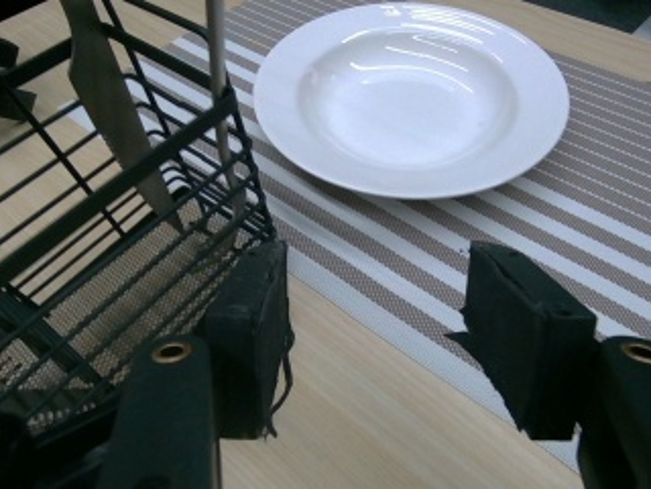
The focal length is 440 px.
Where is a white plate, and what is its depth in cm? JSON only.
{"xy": [413, 102], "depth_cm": 33.0}
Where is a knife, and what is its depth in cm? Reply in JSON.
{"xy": [96, 76], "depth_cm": 18.0}
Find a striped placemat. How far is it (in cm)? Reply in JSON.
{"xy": [625, 212], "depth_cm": 27.5}
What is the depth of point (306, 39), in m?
0.339
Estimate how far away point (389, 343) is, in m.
0.232
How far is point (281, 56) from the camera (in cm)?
32.6
